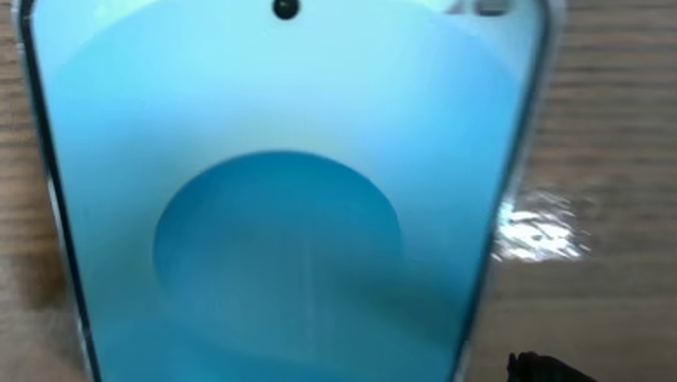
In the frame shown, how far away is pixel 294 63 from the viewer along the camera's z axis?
0.077 m

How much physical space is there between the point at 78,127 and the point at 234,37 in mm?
26

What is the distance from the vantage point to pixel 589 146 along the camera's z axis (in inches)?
3.93

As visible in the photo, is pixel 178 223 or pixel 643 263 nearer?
pixel 178 223

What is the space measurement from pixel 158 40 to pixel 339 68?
0.082 feet

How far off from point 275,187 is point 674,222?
0.246 feet

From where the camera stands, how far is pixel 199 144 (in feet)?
0.264

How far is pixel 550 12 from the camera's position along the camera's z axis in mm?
86

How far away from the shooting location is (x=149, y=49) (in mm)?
72

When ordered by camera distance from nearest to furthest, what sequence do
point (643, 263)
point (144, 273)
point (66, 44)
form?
point (66, 44)
point (144, 273)
point (643, 263)

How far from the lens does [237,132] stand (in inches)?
3.16

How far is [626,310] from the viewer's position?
12.1cm

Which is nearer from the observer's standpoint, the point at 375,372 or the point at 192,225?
the point at 192,225

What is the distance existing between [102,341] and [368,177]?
0.189ft

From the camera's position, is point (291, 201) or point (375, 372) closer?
point (291, 201)

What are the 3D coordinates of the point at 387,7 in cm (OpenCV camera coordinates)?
(0.6, -2.4, 7.4)

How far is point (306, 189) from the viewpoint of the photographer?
8.7cm

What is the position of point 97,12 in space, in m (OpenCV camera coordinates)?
(-0.031, -0.023, 0.069)

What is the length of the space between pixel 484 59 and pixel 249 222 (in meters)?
0.042

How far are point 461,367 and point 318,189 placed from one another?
0.060m

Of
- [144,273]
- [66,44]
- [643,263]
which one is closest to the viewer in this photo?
[66,44]

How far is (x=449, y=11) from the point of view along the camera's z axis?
7.6 centimetres

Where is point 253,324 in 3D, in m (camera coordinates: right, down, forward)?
(-0.016, 0.024, 0.099)
